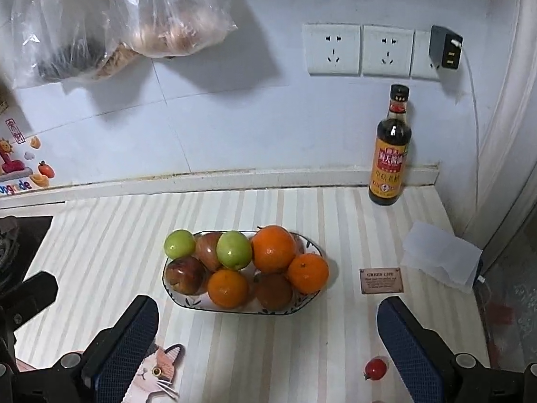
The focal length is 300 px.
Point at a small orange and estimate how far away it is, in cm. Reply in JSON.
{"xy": [309, 271], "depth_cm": 41.9}
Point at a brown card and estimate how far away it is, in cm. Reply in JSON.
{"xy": [375, 280], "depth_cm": 46.7}
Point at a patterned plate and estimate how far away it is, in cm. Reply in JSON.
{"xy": [201, 303], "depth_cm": 46.5}
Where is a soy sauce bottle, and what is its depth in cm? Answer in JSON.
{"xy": [394, 133], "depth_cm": 45.1}
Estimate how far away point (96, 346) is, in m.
0.076
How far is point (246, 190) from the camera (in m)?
0.647
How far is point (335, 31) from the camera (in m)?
0.381
